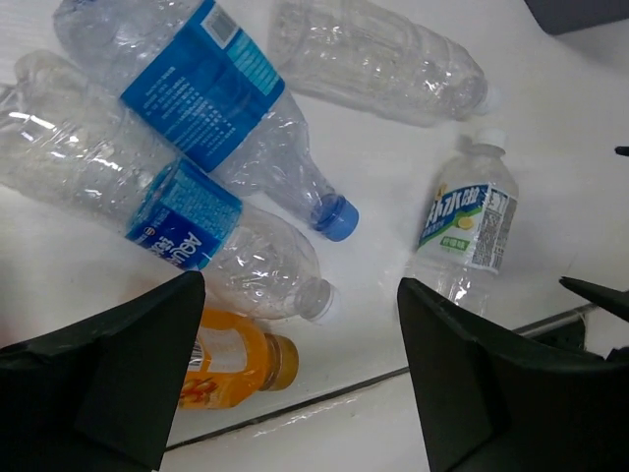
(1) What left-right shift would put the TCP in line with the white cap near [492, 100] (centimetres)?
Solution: For the white cap near [492, 100]: 16.3 cm right.
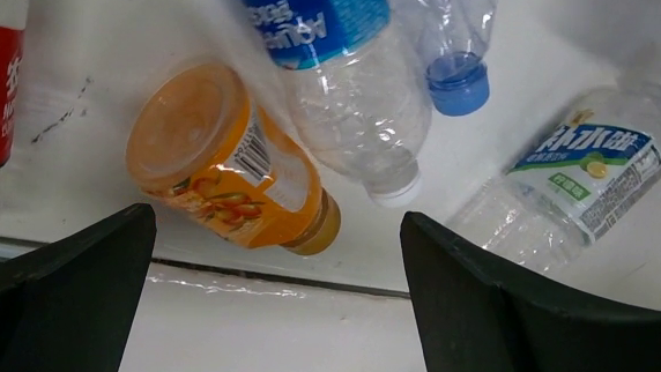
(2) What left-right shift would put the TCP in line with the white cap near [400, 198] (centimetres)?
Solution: For the white cap near [400, 198]: 6.3 cm right.
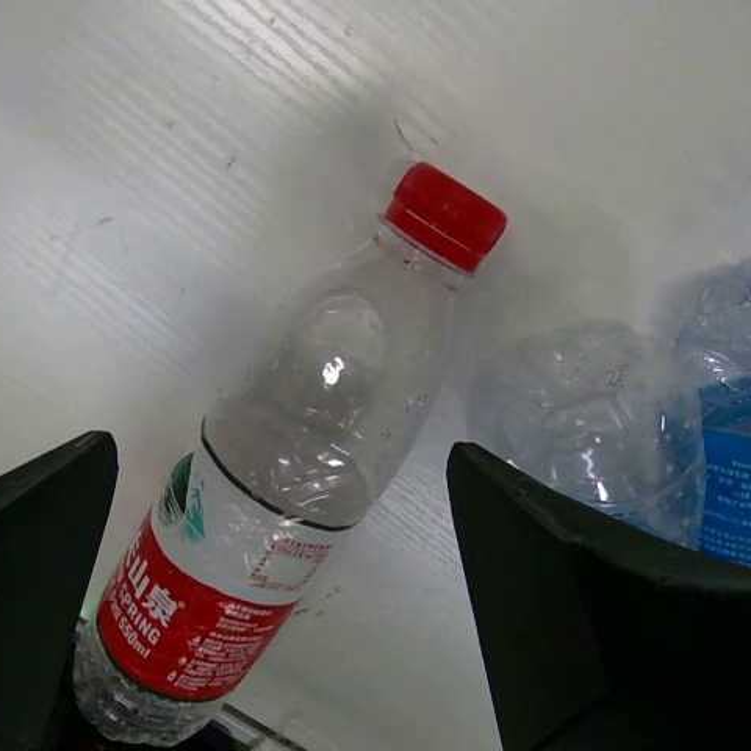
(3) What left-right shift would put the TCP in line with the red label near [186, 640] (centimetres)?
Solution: For the red label near [186, 640]: 3.2 cm left.
